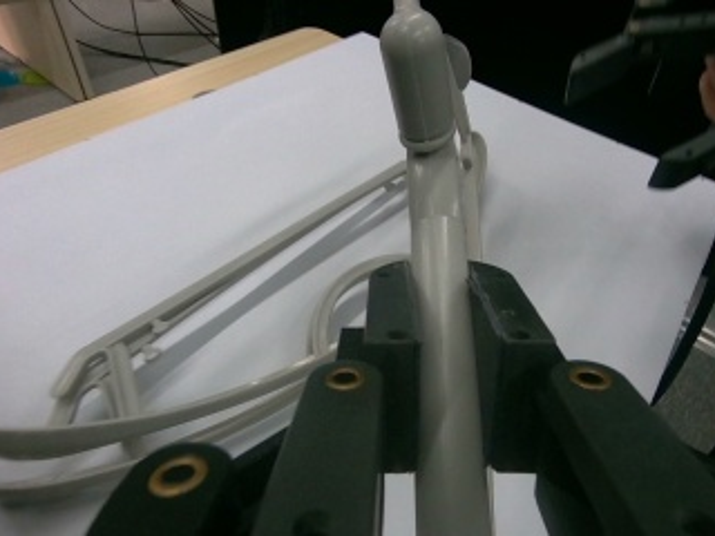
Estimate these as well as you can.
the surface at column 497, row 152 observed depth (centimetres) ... 51.0
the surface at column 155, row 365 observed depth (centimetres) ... 30.9
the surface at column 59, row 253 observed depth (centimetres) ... 36.5
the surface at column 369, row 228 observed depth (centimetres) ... 41.1
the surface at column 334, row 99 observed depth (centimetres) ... 55.2
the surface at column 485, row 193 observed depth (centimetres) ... 45.9
